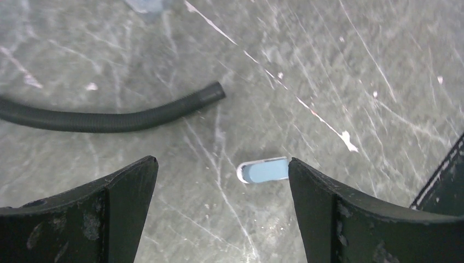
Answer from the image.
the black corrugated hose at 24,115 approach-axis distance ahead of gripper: 0.112 m.
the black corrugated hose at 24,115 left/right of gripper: Left.
